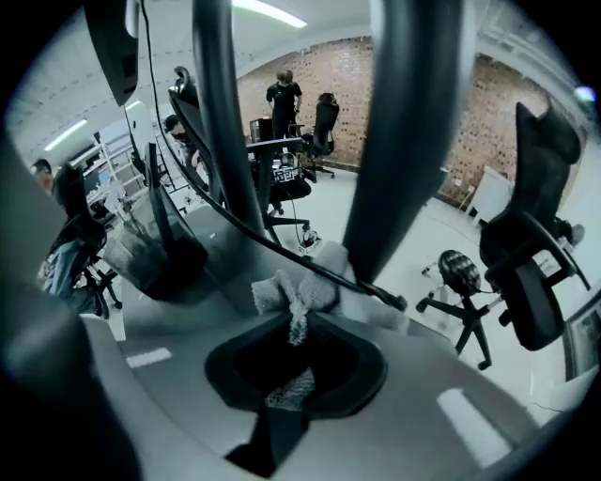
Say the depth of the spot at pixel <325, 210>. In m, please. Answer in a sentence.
It's 1.47 m away.
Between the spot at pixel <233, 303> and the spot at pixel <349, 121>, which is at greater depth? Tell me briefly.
Farther: the spot at pixel <349, 121>
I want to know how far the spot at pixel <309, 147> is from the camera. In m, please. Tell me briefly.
1.76 m from the camera.
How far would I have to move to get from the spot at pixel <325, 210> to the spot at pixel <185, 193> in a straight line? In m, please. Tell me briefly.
Roughly 2.53 m in a straight line.
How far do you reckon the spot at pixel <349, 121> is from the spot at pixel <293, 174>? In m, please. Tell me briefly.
Roughly 2.30 m.
